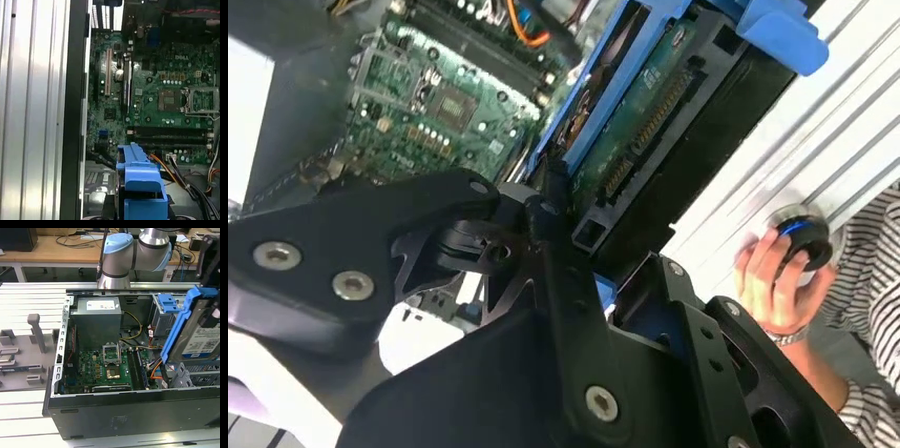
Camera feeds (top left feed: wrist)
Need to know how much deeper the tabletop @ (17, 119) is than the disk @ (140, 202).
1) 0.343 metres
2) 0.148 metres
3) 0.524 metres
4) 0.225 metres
1
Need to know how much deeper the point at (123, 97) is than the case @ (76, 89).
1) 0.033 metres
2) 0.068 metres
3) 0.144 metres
3
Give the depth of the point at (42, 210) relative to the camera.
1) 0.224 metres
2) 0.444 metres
2
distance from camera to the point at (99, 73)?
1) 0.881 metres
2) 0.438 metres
2
